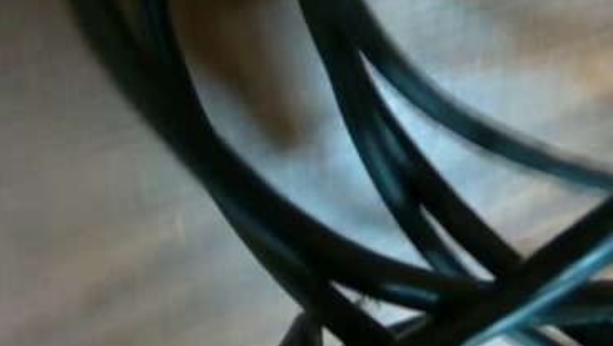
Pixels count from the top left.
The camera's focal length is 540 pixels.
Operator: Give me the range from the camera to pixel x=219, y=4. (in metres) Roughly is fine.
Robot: 0.09 m
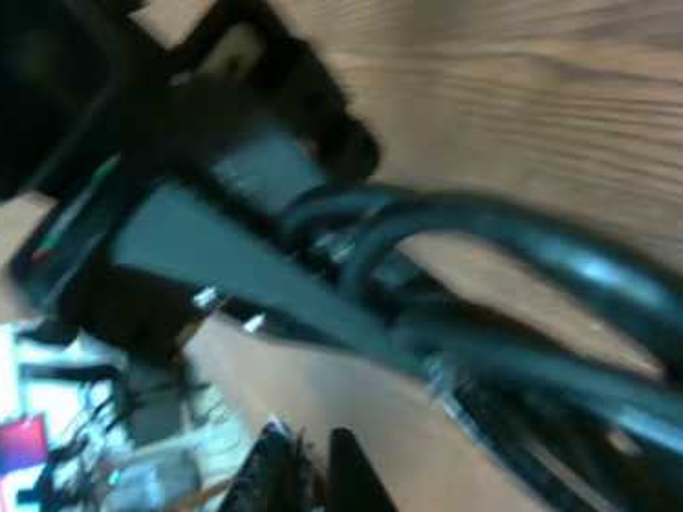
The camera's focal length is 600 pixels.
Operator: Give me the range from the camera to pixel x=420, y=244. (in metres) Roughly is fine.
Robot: 0.36 m
